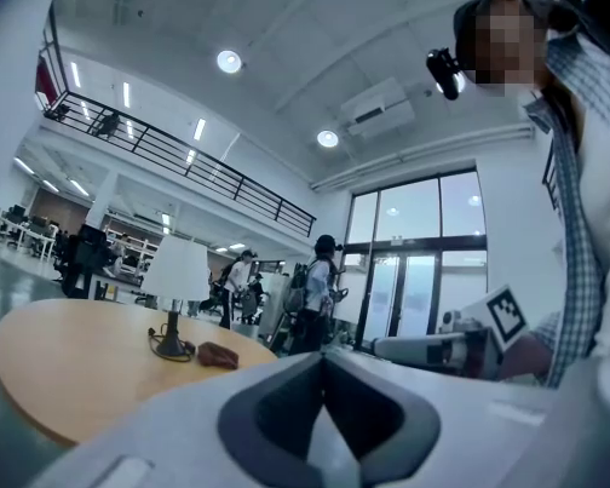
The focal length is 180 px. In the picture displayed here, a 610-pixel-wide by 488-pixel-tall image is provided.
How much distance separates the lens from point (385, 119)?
127.52 inches

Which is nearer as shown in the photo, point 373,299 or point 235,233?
point 373,299

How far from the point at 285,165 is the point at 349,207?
2.156 m

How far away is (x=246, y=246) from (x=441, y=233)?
5.186 metres

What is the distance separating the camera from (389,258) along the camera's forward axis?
3723 mm

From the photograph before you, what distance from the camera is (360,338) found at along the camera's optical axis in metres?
3.492

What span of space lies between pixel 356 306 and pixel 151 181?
490.0 cm

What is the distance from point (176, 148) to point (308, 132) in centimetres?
330.5

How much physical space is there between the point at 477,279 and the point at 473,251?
506 mm

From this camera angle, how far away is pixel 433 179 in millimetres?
3444

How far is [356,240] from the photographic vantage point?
4.563m

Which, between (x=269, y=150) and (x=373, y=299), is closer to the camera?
(x=373, y=299)

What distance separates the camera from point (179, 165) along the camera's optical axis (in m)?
3.362

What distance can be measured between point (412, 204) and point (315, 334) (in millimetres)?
3691

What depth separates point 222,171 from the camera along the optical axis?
3.880 meters

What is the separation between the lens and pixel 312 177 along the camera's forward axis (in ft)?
18.017

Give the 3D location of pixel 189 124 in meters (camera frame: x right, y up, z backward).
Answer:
(-3.325, 3.521, -4.391)

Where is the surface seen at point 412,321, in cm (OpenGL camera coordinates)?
(199.9, -141.7, -288.3)

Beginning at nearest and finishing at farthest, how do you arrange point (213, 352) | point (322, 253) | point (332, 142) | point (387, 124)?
point (213, 352) → point (322, 253) → point (387, 124) → point (332, 142)

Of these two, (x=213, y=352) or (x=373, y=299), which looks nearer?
(x=213, y=352)

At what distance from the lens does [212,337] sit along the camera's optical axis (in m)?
0.724

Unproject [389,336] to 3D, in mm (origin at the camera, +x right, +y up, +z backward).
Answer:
(1657, -1795, -3091)

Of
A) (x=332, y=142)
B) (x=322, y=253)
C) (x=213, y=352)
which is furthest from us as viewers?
(x=332, y=142)
